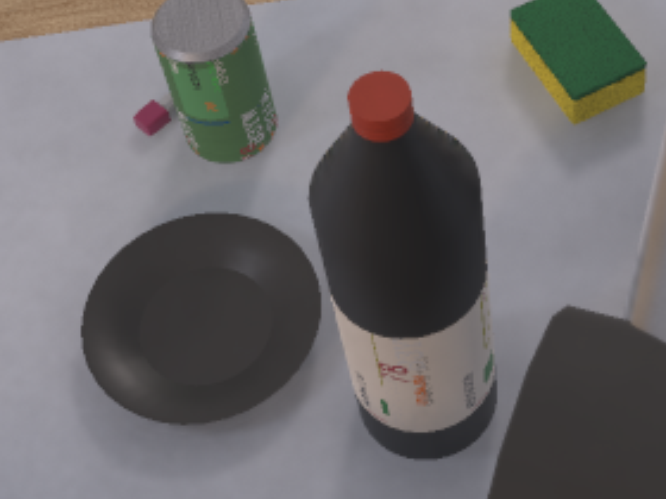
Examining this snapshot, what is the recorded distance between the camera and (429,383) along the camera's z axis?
0.871 m

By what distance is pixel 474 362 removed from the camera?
2.887ft

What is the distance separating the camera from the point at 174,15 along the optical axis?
1.011 metres

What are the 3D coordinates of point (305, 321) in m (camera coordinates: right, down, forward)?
(-0.017, 0.046, 1.001)

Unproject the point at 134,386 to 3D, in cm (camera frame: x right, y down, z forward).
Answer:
(-12.4, 8.6, 99.5)

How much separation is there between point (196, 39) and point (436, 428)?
0.295m

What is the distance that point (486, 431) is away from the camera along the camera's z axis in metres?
0.962

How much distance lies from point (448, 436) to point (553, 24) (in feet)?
1.053

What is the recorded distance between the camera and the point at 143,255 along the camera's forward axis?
3.427 ft

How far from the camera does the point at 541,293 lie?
1008 mm

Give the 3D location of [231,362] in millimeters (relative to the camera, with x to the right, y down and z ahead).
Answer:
(-64, 72, 1005)

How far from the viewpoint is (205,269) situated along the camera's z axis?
104.5 centimetres

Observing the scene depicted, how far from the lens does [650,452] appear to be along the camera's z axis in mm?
346

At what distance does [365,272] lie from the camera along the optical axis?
2.539 feet
